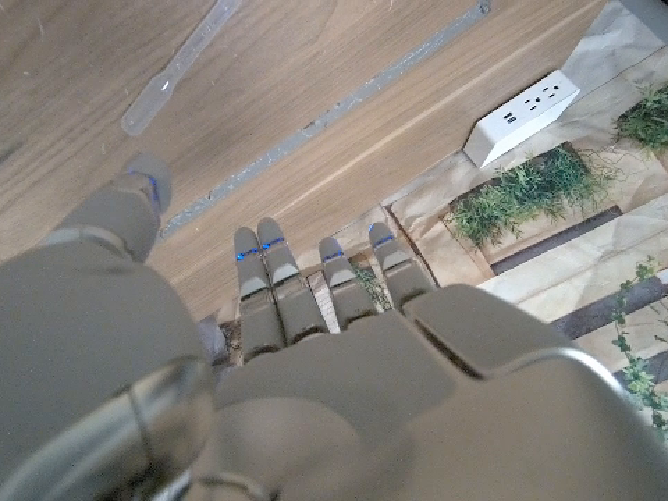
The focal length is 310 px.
[request] Does the camera see the white power strip seen at [521, 114] from a shorter distance than the spot at [98, 21]? Write 1 for yes and 0 for no.
[reply] 0
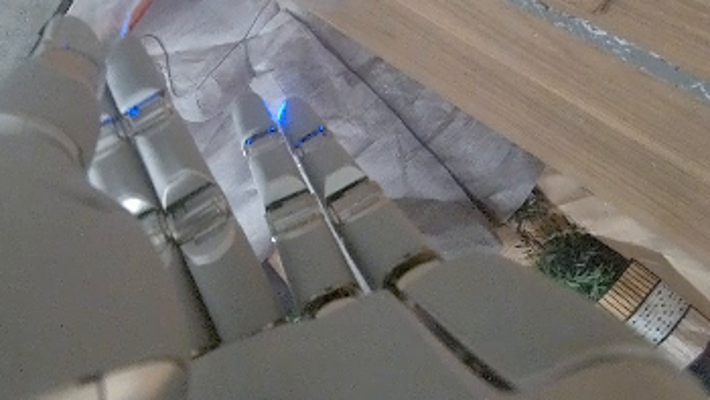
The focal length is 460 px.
[request] Does the camera see the spot at [388, 135] from a shorter distance than the spot at [483, 65]? Write 1 for yes and 0 for no.
[reply] 0
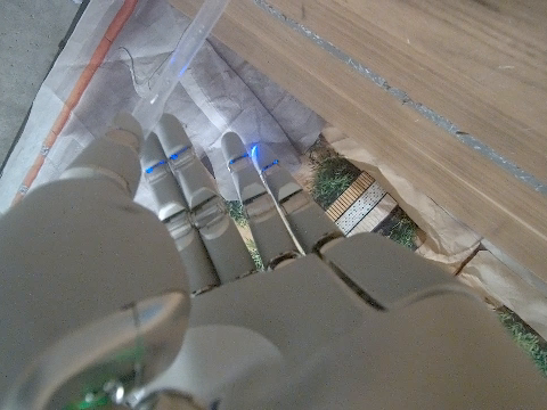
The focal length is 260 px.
[request] Does the camera see the spot at [499, 244] from a shorter distance than the spot at [119, 27]? Write 1 for yes and 0 for no.
[reply] 1
